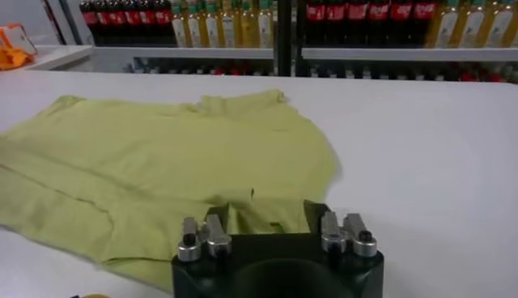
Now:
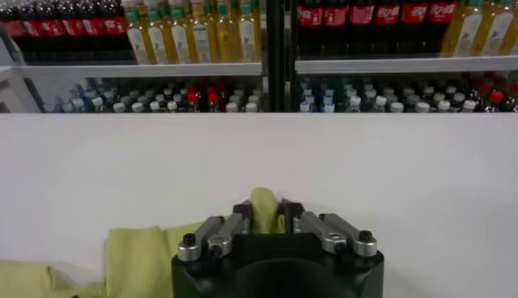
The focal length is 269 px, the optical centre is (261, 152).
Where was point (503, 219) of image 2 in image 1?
[367, 124]
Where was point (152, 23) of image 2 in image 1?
[191, 15]
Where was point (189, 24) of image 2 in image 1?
[220, 16]
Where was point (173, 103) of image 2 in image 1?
hidden
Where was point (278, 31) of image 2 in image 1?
[286, 24]
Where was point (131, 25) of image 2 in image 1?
[175, 16]
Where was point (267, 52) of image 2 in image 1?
[277, 40]
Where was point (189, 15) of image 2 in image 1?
[220, 9]
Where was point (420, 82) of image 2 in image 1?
[413, 70]
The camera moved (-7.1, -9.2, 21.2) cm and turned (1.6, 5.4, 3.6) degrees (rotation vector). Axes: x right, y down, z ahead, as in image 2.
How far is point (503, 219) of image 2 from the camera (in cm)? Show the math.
Same point in image 1: (367, 124)
Lens distortion: small
Without the rotation = (367, 124) rotated by (-1.6, -5.4, -3.6) degrees = (337, 127)
Shift in x = 337 - 503 = -166 px
Pixels from centre = 337 - 261 = 76 px
Depth = (focal length * move right - pixels from centre * move ahead) / shift = (269 * (-7.1) - 76 * 21.2) / (-166) = (-1909.9 - 1611.2) / (-166) = -3521.1 / (-166) = 21.2 cm
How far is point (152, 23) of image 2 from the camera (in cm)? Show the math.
Same point in image 1: (191, 15)
Lens distortion: small
Without the rotation = (191, 15) rotated by (-1.6, -5.4, -3.6) degrees = (156, 26)
Shift in x = 156 - 152 = 4 px, too small to triangulate
Estimated depth ~ 82.9 cm
